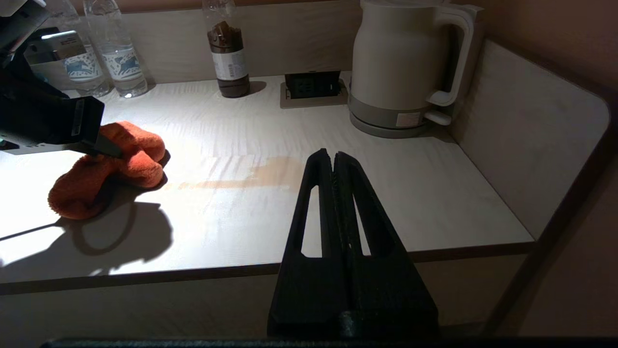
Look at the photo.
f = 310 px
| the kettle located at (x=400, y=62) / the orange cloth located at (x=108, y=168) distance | 39.5cm. |
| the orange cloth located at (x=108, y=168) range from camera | 38.0cm. |
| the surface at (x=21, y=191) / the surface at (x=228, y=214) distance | 30.4cm. |
